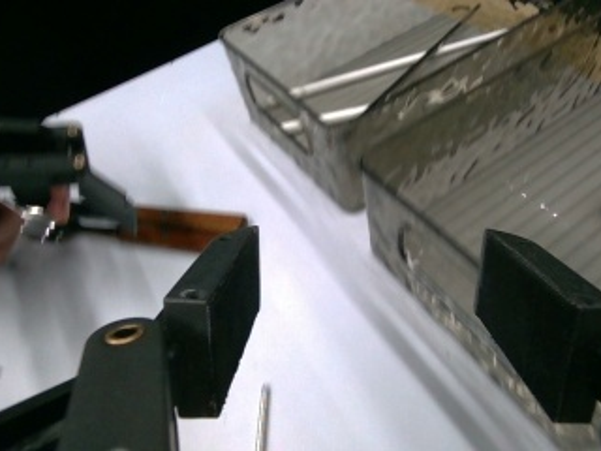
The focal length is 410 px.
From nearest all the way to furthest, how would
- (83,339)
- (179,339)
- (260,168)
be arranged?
(179,339), (83,339), (260,168)

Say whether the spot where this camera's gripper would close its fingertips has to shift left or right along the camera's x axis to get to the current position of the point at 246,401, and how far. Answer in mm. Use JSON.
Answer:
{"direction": "left", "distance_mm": 44}

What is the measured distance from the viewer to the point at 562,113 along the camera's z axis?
0.288 metres

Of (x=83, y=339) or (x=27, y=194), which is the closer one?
(x=27, y=194)

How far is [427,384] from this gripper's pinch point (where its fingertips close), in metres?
0.124

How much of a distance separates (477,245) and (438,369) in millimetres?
81

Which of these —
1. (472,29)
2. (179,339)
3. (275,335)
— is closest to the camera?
(179,339)

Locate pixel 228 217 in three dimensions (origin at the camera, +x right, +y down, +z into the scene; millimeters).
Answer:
(-48, -6, 281)

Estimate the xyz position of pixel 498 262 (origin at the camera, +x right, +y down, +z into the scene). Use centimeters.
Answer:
(4.4, 0.8, 8.8)

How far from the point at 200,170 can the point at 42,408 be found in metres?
0.284

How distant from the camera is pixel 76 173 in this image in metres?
0.239

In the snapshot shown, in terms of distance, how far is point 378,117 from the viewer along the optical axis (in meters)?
0.226

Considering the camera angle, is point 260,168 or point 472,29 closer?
point 260,168

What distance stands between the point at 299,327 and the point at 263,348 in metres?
0.023

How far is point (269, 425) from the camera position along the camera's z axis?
0.676ft

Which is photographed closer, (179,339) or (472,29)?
(179,339)

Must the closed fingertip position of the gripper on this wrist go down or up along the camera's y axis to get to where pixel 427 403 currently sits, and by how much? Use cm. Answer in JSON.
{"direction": "down", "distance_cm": 8.0}

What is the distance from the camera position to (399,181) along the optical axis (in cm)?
22.8

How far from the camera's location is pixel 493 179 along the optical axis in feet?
0.879

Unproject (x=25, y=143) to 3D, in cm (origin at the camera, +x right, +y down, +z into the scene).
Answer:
(-15.3, -4.6, 23.8)

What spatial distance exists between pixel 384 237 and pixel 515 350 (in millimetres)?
139

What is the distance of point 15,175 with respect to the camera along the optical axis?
0.750 ft

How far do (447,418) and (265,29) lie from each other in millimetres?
297

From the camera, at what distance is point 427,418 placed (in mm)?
191

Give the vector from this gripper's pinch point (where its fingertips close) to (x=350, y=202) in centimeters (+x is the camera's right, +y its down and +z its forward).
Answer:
(1.6, -2.2, 15.4)

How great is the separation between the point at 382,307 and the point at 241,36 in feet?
0.748

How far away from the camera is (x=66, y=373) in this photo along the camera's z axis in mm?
249
